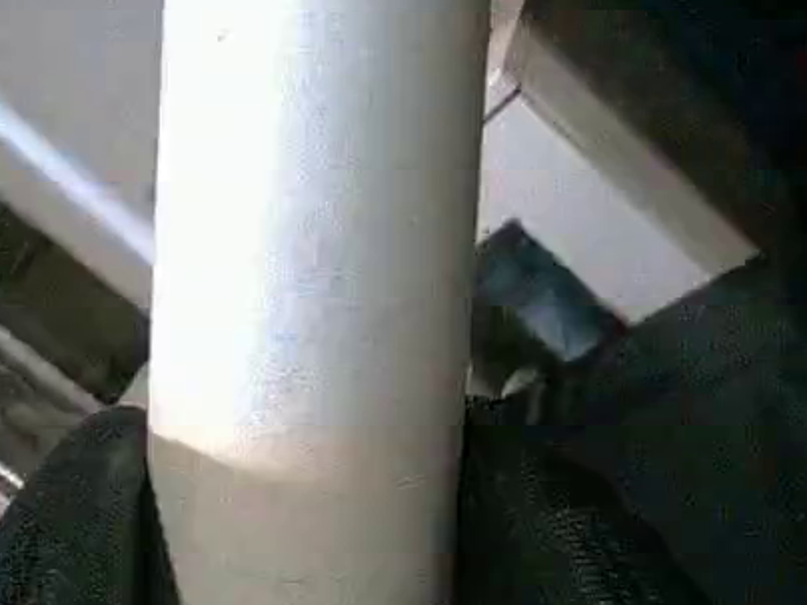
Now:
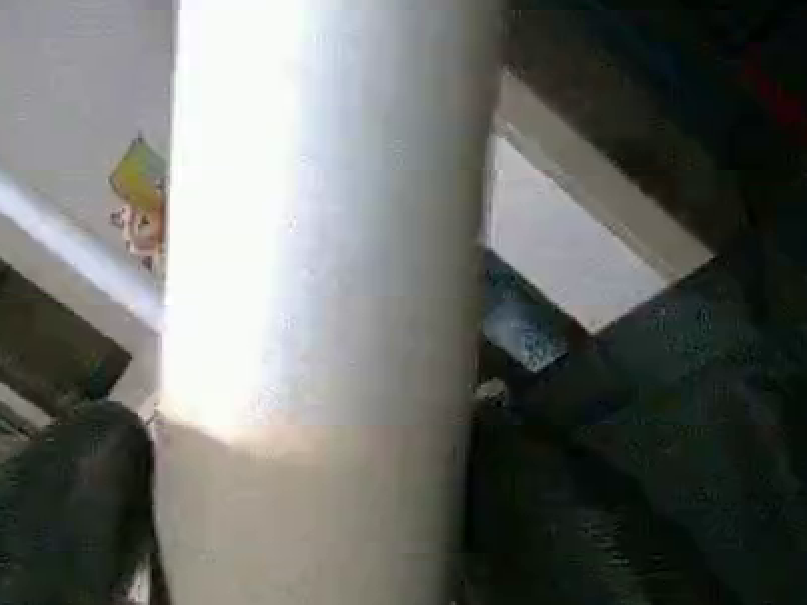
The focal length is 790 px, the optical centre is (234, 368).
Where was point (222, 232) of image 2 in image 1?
moved
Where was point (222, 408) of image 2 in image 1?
moved
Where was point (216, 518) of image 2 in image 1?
moved
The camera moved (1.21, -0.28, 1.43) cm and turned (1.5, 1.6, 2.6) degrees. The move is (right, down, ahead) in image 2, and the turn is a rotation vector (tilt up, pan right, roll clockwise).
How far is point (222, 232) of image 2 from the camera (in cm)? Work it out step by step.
In image 1: it moved, so can't triangulate
Estimated depth ≈ 8.4 cm
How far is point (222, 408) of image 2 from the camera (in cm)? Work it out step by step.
In image 1: it moved, so can't triangulate
Estimated depth ≈ 8.4 cm
